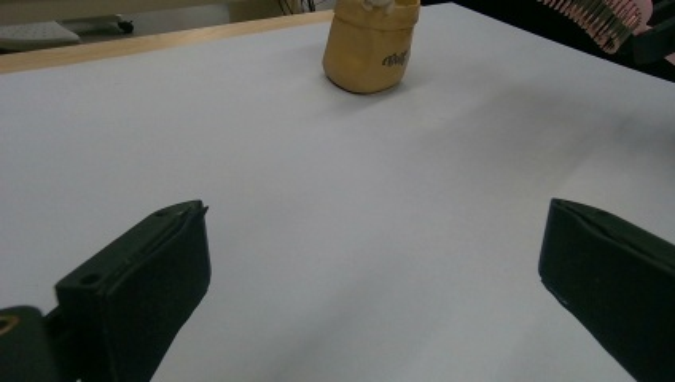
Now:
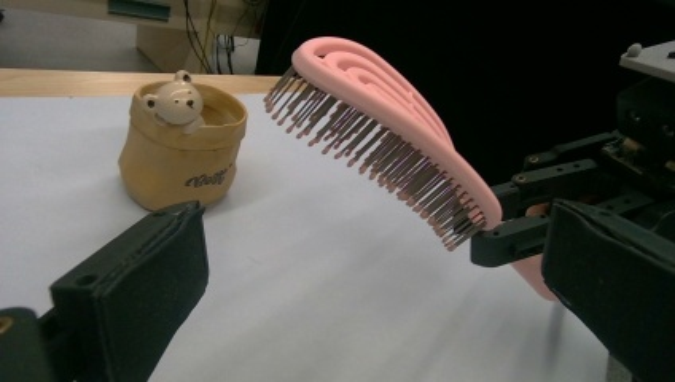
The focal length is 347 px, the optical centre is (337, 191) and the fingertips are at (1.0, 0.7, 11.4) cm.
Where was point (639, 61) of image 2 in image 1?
out of view
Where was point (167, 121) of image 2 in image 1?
[374, 4]
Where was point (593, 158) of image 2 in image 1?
out of view
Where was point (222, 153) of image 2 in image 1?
[405, 34]
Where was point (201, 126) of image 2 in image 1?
[395, 7]
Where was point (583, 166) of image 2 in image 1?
out of view
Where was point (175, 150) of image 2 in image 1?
[378, 31]
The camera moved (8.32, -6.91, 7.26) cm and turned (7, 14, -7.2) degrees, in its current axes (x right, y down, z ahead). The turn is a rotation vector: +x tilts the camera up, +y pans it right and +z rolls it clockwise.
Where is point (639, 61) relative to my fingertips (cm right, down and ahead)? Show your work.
Same point in image 1: out of view, so can't triangulate
Depth by eye ≈ 17.4 cm
Right of the camera ≈ 15.3 cm
Down from the camera ≈ -6.6 cm
From the fingertips = (right, down, depth) - fingertips = (15.3, -6.6, 17.4) - (1.0, 0.7, 11.4) = (14.3, -7.3, 6.0) cm
Between the fingers? no
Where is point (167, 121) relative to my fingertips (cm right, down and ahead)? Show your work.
Same point in image 1: (374, 4)
Lens distortion: small
With the camera's turn undone = (374, 4) rotated by (-7, -14, 7.2) degrees = (309, 57)
Parallax in x = 309 - 167 = 142 px
Pixels from centre = 309 - 337 = -28 px
Depth = (focal length · move right - pixels from centre · move ahead) / parallax = (347 · 8.32 - (-28) · 7.26) / 142 = (2887.04 - (-203.28)) / 142 = 3090.32 / 142 = 21.8 cm
Right of the camera = (x - centre x) · depth / focal length = (167 - 337) · 21.8 / 347 = -10.7 cm
Down from the camera = (y - centre y) · depth / focal length = (121 - 191) · 21.8 / 347 = -4.4 cm
From the fingertips = (right, down, depth) - fingertips = (-10.7, -4.4, 21.8) - (1.0, 0.7, 11.4) = (-11.7, -5.1, 10.4) cm
Between the fingers? no
